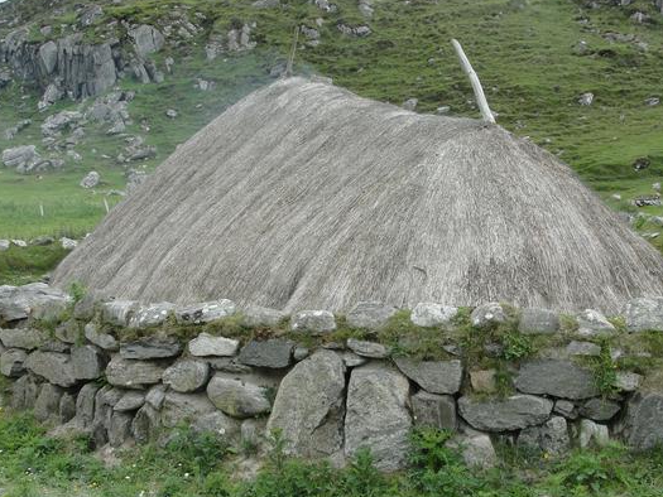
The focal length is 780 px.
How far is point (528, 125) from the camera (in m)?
57.1

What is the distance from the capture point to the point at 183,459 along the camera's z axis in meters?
8.06

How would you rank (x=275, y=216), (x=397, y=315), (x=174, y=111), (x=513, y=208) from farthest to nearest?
(x=174, y=111)
(x=275, y=216)
(x=513, y=208)
(x=397, y=315)

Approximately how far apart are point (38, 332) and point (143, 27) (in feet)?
229

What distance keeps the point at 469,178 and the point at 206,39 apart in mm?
70903

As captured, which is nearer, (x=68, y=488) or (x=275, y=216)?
(x=68, y=488)

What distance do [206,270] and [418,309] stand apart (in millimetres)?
3940

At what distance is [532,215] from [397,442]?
322 cm

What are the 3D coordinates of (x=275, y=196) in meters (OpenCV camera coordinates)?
(-0.80, -0.76, 11.29)

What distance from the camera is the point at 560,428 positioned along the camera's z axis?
724 centimetres

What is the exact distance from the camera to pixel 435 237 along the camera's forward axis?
8.70 m

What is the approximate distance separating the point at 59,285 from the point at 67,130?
181ft

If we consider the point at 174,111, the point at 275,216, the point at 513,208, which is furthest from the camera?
the point at 174,111

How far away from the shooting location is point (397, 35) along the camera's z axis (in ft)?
262

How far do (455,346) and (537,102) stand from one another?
5794cm

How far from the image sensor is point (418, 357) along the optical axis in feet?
24.4

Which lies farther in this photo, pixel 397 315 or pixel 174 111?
pixel 174 111

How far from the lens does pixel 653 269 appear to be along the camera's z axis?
9704mm

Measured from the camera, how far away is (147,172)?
50355 mm

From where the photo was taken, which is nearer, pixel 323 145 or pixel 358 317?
pixel 358 317

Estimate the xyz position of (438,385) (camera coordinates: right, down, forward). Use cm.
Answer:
(103, 131, 738)

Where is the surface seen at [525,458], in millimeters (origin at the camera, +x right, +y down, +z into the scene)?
(1827, 1975, 7230)

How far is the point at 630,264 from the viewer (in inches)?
365
